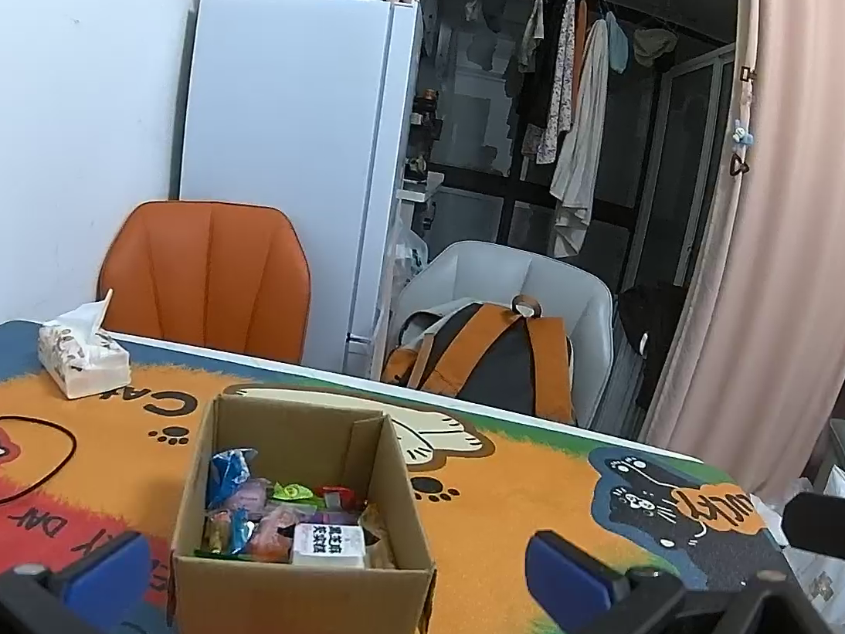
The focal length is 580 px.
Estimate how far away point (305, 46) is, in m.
1.157
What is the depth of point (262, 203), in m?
1.324
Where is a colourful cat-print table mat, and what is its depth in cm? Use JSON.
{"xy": [501, 526], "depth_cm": 54.1}
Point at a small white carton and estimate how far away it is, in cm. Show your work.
Location: (329, 545)
Endpoints: (291, 544), (366, 547)
Size in the image = √((366 - 291)² + (547 - 544)²) = 75 px
Real size ≈ 5.0 cm
Depth = focal length · real size / size in the image = 580 · 5.0 / 75 = 38.7 cm
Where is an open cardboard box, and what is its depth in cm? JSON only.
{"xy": [304, 603], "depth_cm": 32.5}
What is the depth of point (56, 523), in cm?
45.1
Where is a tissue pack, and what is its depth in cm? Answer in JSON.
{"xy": [82, 356], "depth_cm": 64.4}
